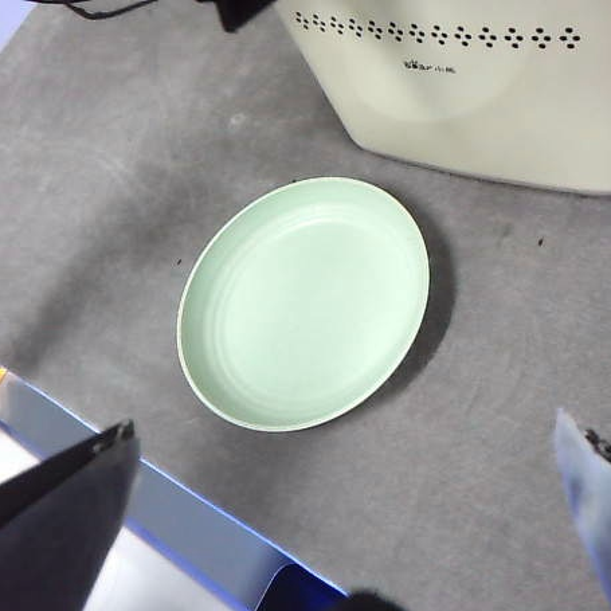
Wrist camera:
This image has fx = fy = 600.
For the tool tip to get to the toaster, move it 108 mm right, 68 mm up and 219 mm forward.
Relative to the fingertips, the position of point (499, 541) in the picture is lower.
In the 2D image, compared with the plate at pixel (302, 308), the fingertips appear lower.
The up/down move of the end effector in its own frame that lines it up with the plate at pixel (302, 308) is 82 mm down.
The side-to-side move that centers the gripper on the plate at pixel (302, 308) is 37 mm left.
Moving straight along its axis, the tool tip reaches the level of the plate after 307 mm.
